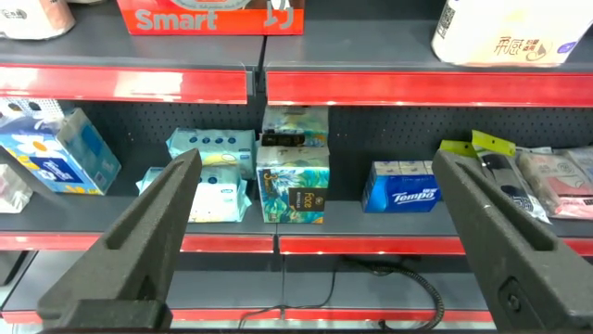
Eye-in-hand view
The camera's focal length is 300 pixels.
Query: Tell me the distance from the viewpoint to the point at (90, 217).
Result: 68.6 centimeters.
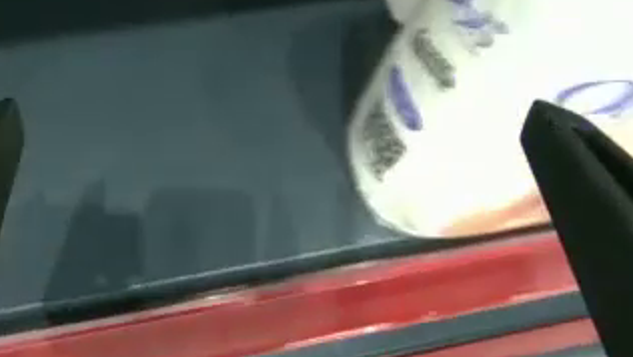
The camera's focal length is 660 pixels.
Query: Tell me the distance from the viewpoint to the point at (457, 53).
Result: 19.6 centimeters.
